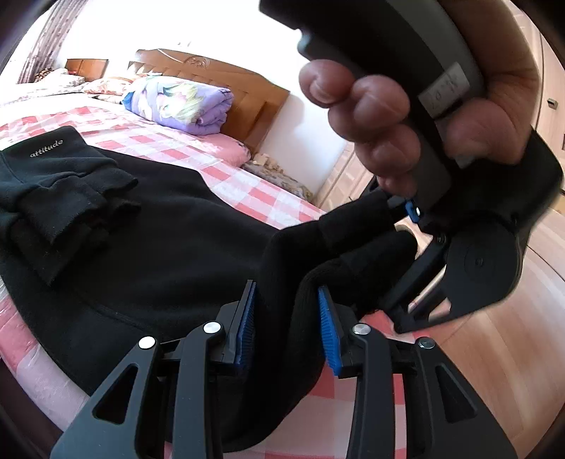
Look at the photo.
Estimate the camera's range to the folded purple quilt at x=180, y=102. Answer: about 99.3 centimetres
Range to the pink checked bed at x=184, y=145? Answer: about 51.6 centimetres
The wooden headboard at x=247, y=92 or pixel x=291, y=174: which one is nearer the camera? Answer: the wooden headboard at x=247, y=92
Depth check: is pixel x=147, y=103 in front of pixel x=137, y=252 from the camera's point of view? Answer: no
